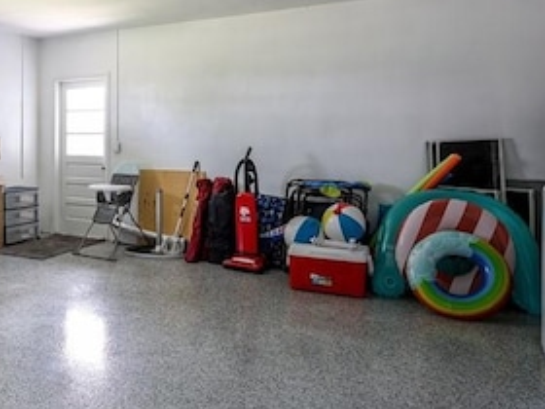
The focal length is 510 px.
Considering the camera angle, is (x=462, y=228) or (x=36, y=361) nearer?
(x=36, y=361)

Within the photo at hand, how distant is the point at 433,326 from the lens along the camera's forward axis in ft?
13.1

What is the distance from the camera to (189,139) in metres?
6.05

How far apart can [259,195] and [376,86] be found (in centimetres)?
162

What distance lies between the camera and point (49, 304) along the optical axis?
3.81 meters

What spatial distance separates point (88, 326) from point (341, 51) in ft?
12.3

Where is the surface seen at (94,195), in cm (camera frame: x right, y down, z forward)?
(-239, -11, 646)

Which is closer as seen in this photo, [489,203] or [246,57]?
[489,203]

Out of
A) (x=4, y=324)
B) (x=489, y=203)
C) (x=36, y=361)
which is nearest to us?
(x=36, y=361)

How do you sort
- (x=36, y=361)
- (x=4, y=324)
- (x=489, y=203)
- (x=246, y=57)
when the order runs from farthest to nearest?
(x=246, y=57) → (x=489, y=203) → (x=4, y=324) → (x=36, y=361)

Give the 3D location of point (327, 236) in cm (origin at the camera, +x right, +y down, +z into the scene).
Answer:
(44, 27, 496)

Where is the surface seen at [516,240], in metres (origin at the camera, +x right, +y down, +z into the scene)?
(1.76, 0.23, 4.45)

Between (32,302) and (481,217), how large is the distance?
11.8 feet

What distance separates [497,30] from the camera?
5.07m

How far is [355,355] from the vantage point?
11.0ft

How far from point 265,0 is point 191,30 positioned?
44.5 inches

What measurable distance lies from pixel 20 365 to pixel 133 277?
6.56 ft

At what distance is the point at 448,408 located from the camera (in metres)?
2.82

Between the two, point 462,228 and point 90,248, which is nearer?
point 462,228

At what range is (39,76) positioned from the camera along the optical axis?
645 cm

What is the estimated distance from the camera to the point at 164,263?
531cm

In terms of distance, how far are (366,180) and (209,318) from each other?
2.49 meters

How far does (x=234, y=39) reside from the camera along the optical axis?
5.75m
